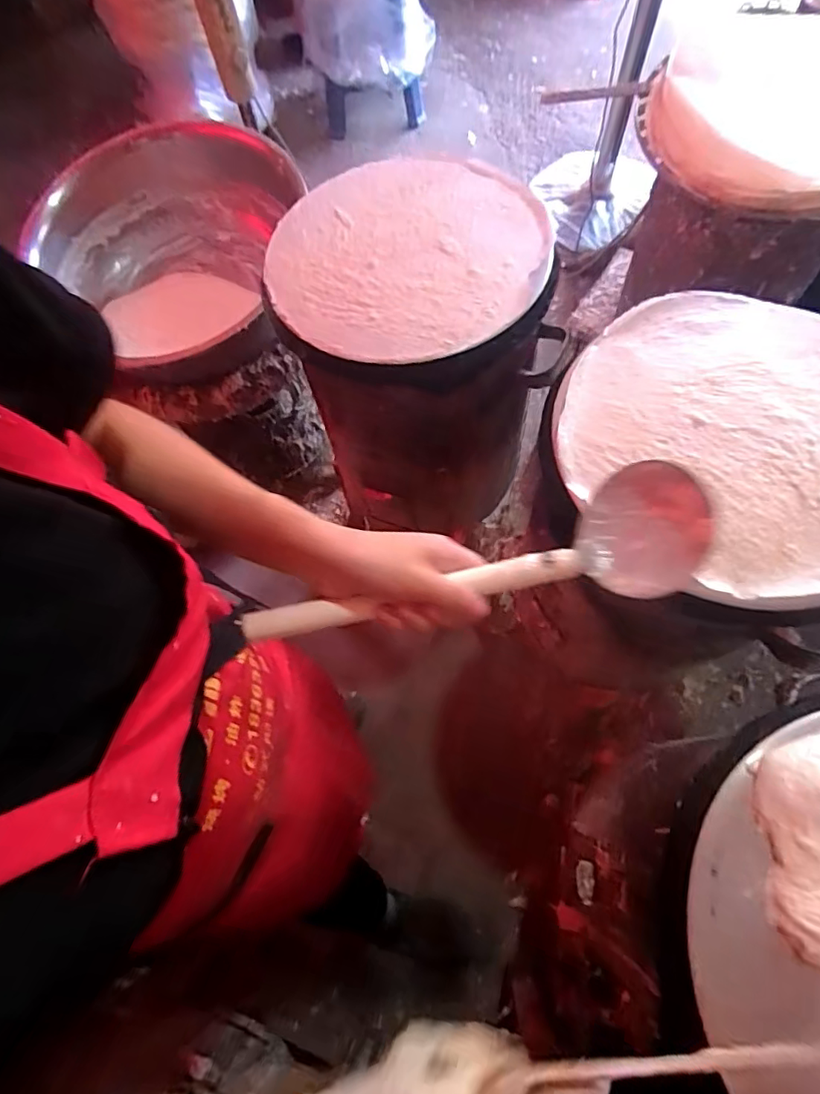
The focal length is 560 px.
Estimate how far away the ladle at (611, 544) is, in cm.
38.8
